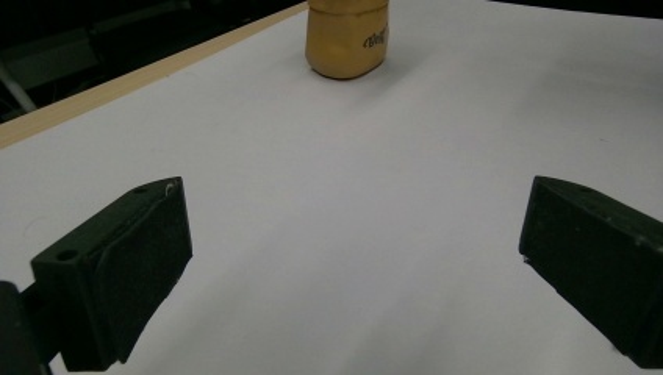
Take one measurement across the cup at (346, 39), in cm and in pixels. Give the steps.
True size ≈ 7.5 cm
Edges: (307, 39), (387, 39)
Size in the image = 387 - 307 = 80 px
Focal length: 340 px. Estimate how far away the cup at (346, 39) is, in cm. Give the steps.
Distance = focal length × true size / size in the image = 340 × 7.5 / 80 = 31.9 cm
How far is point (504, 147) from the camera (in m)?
0.24
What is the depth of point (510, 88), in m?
0.30
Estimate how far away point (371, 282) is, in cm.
17.1
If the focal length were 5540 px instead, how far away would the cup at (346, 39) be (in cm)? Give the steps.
Distance = focal length × true size / size in the image = 5540 × 7.5 / 80 = 519.4 cm
